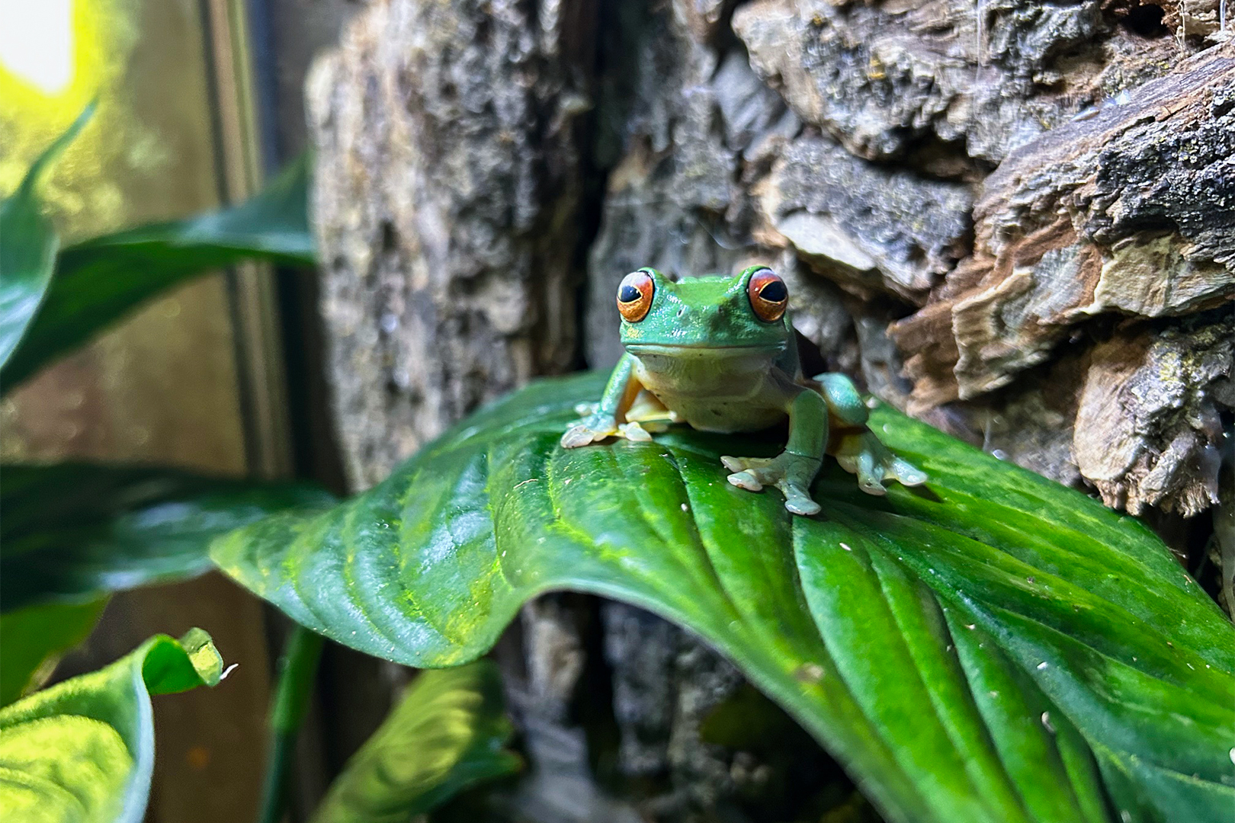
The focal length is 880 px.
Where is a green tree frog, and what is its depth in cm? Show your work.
Location: (732, 384)
Edges: (621, 322), (925, 480)
Apparent span = √((925 - 621)² + (480 - 322)²) = 343 px
True span ≈ 4.6 cm
Depth = focal length × true span / apparent span = 880 × 4.6 / 343 = 11.8 cm
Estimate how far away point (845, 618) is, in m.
0.09
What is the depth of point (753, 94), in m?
0.16
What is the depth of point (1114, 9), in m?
0.12
